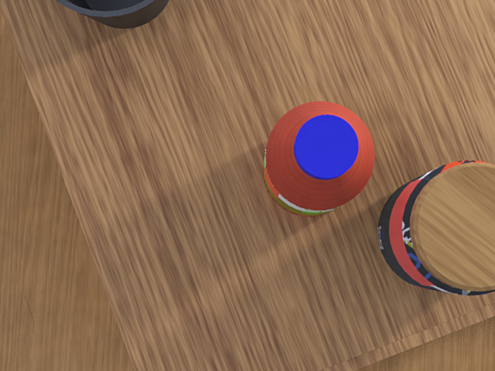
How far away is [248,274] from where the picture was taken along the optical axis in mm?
619

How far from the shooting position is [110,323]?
2.996 feet

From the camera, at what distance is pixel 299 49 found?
62.9 centimetres

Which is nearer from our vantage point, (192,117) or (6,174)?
(192,117)

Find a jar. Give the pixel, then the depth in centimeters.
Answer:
(443,229), 49.9 centimeters

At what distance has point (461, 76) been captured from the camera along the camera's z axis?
2.060 feet

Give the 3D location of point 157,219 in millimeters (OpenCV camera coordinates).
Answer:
(-54, 21, 622)

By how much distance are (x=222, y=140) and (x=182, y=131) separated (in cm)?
2.5

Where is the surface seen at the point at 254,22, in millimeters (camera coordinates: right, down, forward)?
(4, -99, 630)

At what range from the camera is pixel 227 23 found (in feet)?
2.067

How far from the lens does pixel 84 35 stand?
0.629m

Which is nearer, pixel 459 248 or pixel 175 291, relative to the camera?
pixel 459 248

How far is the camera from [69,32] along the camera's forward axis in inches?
24.78

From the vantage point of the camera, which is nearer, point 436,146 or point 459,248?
point 459,248

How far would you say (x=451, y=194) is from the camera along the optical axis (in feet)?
1.641

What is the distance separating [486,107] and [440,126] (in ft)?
0.098

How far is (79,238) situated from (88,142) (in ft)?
1.008

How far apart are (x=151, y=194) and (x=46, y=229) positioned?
0.321 metres
